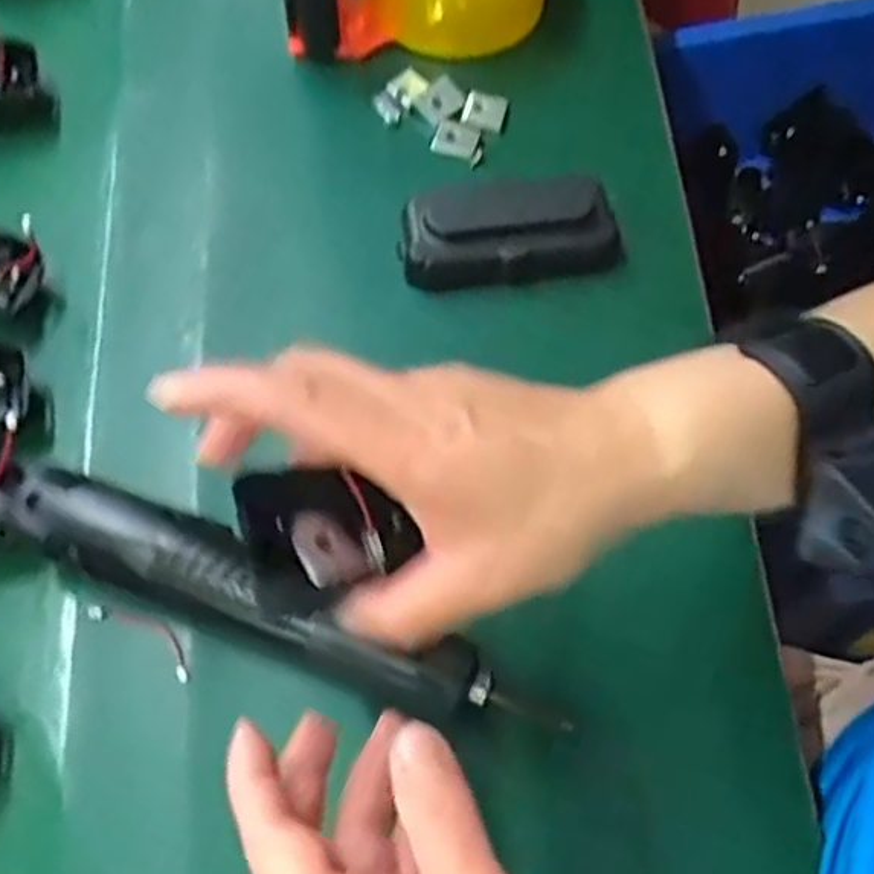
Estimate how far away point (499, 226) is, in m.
0.44
